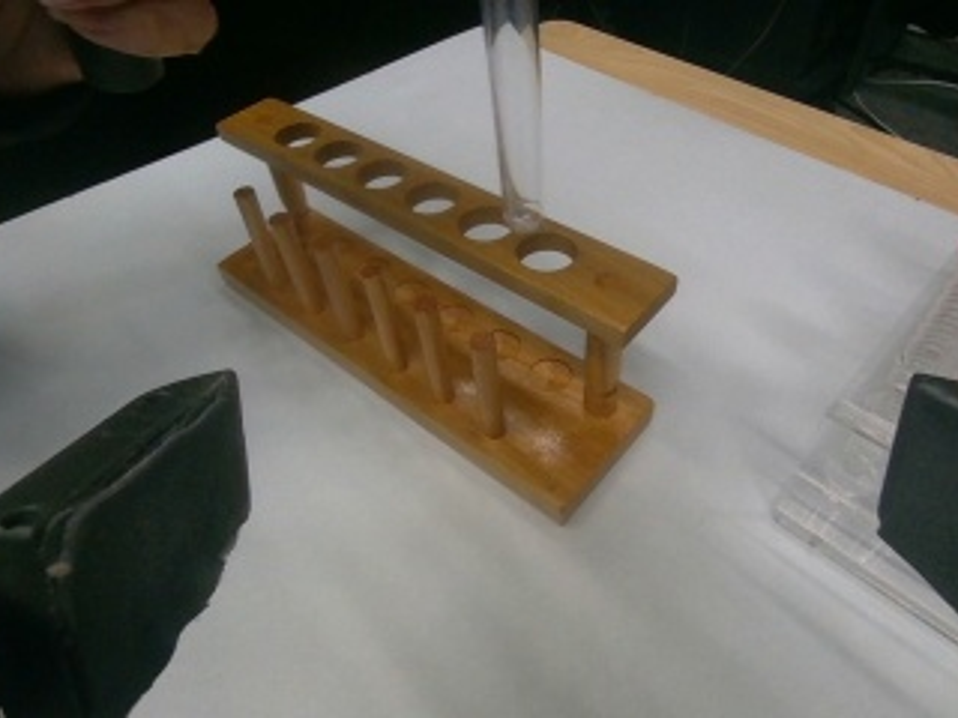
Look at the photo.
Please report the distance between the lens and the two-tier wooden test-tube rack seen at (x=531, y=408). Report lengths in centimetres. Approximately 28.2 cm.
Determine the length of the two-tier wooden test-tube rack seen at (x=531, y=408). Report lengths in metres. around 0.252 m
